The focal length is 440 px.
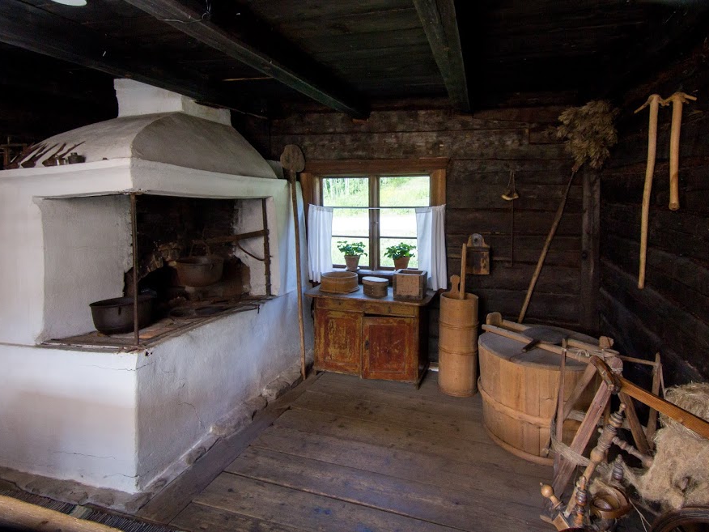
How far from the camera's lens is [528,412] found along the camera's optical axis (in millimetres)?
3067

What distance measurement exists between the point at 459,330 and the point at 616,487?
1.99 meters

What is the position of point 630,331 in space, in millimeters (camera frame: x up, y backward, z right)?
(-480, -3171, 2020)

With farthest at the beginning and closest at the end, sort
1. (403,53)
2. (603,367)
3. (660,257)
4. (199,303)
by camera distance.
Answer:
(199,303) → (403,53) → (660,257) → (603,367)

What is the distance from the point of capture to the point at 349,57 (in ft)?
10.3

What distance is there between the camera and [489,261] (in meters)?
4.39

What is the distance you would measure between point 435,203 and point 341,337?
5.49 ft

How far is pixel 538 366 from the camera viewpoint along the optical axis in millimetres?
2965

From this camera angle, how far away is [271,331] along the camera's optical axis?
4410mm

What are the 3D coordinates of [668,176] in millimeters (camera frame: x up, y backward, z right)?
(517, -2482, 1809)

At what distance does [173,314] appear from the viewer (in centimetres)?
375

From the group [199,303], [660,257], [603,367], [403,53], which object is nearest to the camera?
[603,367]

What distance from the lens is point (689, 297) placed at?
2.24 m

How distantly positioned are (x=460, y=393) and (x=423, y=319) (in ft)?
2.59

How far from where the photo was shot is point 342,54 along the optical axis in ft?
10.1

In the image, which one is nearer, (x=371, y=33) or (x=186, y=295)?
(x=371, y=33)

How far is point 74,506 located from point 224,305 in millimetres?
1752

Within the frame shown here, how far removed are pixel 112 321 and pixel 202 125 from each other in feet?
6.06

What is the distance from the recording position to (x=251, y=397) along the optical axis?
4.07 metres

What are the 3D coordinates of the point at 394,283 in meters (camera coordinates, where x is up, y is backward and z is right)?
(-0.17, -4.31, 0.40)

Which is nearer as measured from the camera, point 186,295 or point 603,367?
point 603,367

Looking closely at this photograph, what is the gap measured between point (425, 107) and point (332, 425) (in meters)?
3.16

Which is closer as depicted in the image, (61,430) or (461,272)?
(61,430)
